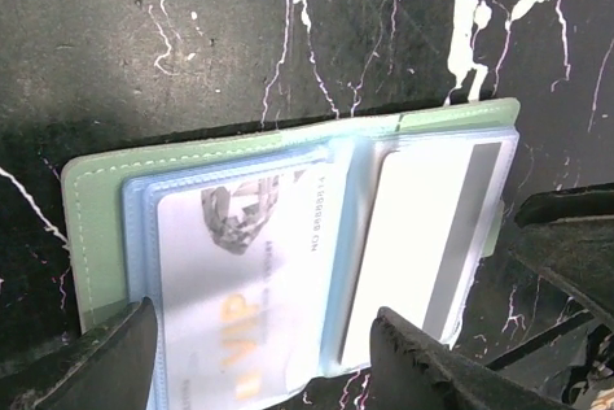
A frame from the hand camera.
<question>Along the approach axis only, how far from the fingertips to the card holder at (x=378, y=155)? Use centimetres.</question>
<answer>4.9 cm.</answer>
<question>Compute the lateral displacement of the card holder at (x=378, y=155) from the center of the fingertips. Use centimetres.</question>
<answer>3.7 cm to the right.</answer>
